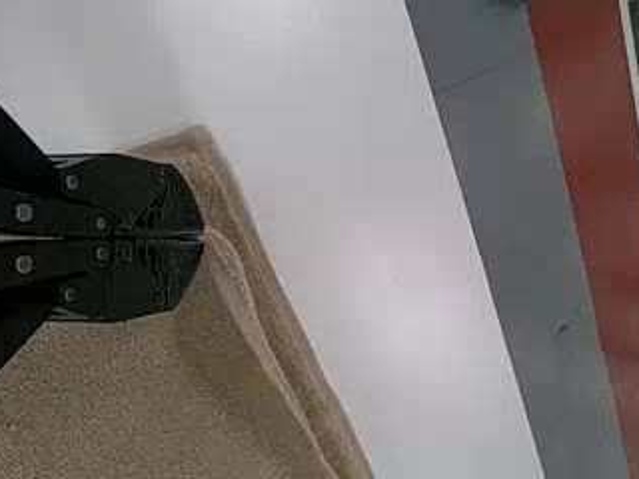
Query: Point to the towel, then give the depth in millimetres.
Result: x=122, y=398, 247 mm
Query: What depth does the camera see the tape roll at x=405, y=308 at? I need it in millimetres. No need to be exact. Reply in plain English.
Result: I can't answer that: there isn't a tape roll in the photo.
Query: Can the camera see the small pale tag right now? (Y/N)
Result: N.
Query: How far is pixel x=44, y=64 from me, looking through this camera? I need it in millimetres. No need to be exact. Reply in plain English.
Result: I'd estimate 223 mm.
